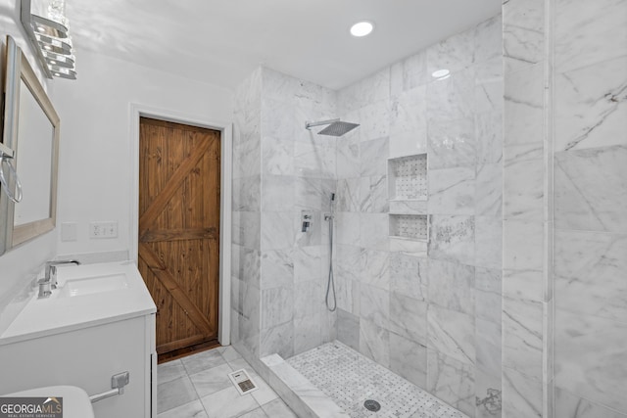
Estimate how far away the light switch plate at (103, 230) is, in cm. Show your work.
Edge pixels: (89, 231), (118, 229)
True size ~ 21.4 cm
Size in the image = sqrt((118 - 89)**2 + (231 - 229)**2) = 29 px
Focal length ~ 290 px
Distance from the camera = focal length * true size / size in the image = 290 * 21.4 / 29 = 214.0 cm
